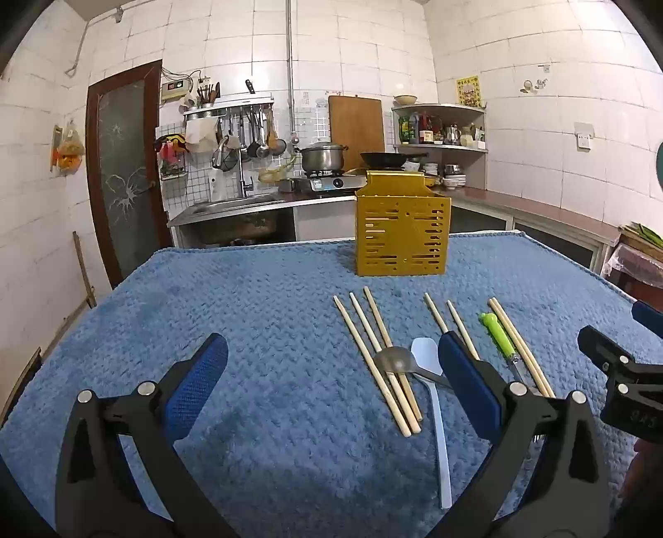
- Is the surface at [441, 377] nearer to the point the photo was taken from than the surface at [144, 332]? Write 1 for yes and 0 for no.
- 1
- Estimate the camera's range to the surface at [399, 386]. (Unit: centimetres)
- 19.9 centimetres.
- distance from camera to the surface at [335, 102] (centimetres)?
- 156.4 centimetres.
- Out of the surface at [156, 97] and the surface at [146, 324], which is closer in?
- The surface at [146, 324].
